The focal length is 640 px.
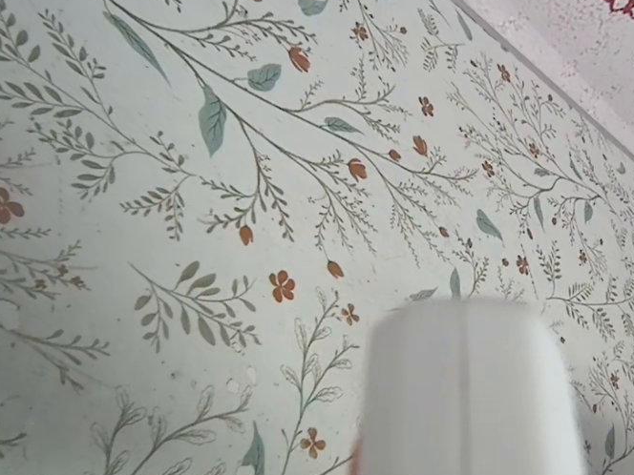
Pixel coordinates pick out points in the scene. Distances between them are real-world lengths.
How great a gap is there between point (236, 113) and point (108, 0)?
0.076 metres

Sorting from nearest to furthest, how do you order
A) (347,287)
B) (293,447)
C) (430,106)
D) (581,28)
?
(293,447) → (347,287) → (430,106) → (581,28)

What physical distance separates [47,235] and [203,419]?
97 millimetres

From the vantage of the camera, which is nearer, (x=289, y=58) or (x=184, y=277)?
(x=184, y=277)

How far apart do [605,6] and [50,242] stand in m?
0.569

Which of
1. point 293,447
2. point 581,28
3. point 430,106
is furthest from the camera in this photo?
point 581,28

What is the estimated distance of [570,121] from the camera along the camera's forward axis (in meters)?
0.658

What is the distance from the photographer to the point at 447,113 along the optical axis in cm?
51.3

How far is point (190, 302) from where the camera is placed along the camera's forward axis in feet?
1.072

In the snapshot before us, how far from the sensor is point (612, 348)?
548 millimetres

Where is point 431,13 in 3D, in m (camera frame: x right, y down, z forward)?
(0.100, -0.179, 0.555)

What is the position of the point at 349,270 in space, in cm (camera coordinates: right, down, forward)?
(2.2, 1.9, 39.2)

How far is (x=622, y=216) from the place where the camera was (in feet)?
2.160

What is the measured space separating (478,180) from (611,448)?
240 mm

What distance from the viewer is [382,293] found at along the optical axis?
0.401 metres

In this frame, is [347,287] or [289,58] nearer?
[347,287]

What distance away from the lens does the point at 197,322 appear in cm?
32.5

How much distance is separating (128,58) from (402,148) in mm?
185

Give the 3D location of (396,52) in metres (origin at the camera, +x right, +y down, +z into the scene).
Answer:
(0.064, -0.132, 0.502)

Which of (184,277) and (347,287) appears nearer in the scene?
(184,277)

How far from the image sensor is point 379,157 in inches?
17.56

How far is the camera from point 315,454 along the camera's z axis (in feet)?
1.089

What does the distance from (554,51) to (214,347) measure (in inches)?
20.96
